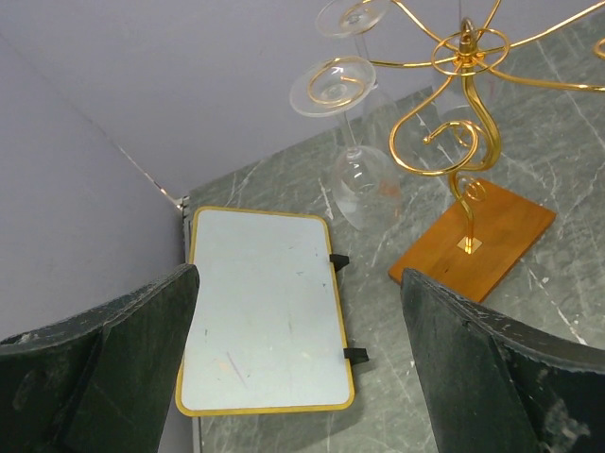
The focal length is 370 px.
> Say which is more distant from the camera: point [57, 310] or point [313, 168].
point [313, 168]
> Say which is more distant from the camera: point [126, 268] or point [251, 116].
point [251, 116]
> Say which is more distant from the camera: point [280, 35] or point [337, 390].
point [280, 35]
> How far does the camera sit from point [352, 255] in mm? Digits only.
594
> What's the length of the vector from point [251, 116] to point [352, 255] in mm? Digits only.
335
